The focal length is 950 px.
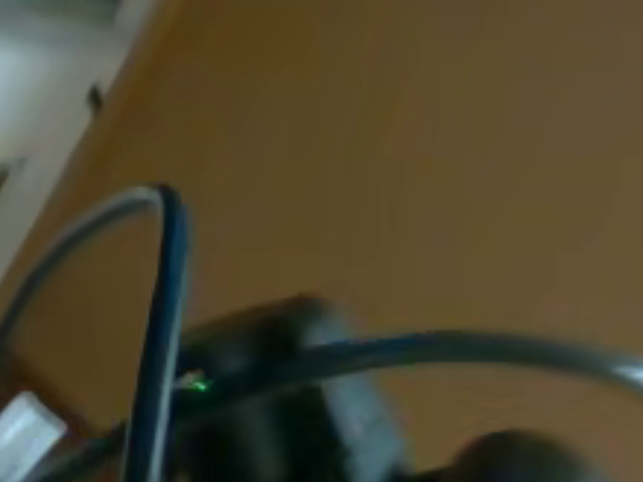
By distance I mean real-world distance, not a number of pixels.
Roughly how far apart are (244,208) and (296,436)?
63.9cm

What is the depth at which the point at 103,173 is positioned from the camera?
986mm

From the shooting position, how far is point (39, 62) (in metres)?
0.810

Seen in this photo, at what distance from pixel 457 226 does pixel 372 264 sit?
0.276 feet

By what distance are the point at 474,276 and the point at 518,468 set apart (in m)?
0.565

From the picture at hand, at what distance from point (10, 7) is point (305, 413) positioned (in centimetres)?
59.5

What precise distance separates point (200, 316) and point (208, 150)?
0.169 metres

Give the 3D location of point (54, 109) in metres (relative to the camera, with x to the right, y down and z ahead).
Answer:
(-0.255, -0.126, 0.886)

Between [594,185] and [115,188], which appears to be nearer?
[594,185]

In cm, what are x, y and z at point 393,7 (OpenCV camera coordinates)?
(5.7, -20.1, 86.6)

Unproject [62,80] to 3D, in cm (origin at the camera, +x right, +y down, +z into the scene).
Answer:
(-24.1, -15.0, 86.9)

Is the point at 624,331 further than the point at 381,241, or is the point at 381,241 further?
the point at 381,241

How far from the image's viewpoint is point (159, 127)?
95.8 centimetres

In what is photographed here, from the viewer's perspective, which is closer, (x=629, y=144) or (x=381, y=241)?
(x=629, y=144)

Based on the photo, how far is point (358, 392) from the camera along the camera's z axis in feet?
1.069

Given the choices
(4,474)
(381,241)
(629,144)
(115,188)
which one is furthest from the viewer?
(115,188)

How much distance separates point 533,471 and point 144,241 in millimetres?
720

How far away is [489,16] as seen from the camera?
83.9 cm

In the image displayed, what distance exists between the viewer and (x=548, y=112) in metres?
0.834

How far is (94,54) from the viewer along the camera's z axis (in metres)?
0.888

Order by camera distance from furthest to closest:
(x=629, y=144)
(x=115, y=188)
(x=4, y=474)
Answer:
(x=115, y=188) > (x=629, y=144) > (x=4, y=474)

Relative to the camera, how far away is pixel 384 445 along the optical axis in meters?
0.329

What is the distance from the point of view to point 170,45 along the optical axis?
0.941 m
